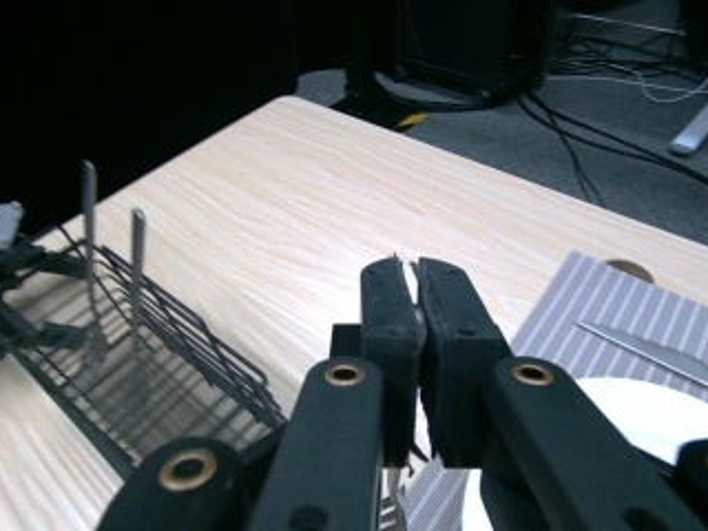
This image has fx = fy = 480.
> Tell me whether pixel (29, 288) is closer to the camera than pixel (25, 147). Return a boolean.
true
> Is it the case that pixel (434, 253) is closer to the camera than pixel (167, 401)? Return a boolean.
false
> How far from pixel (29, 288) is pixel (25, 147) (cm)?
78.2 cm
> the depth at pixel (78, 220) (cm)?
59.2 cm
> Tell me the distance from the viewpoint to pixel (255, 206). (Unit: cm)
56.8 cm
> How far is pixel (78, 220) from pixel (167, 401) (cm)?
31.2 cm
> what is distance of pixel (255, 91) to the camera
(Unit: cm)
157.9 cm
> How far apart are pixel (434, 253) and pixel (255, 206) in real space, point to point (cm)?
22.1 cm
